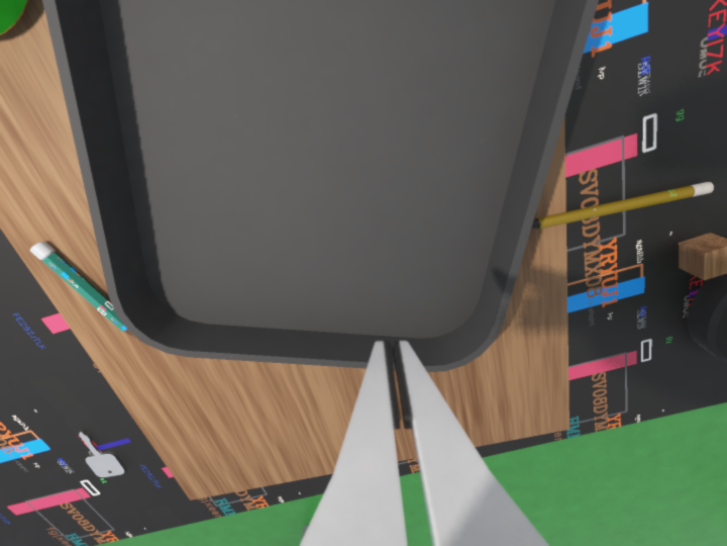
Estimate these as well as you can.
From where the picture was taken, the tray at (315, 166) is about 22 cm away.
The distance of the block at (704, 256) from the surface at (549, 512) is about 159 cm.
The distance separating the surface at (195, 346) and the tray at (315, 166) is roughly 14 cm.
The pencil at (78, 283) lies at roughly 24 cm from the camera.
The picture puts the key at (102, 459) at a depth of 32 cm.
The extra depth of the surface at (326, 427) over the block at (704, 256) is 8 cm.
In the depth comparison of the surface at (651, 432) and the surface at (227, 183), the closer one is the surface at (227, 183).
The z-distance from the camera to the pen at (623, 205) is 23 cm.
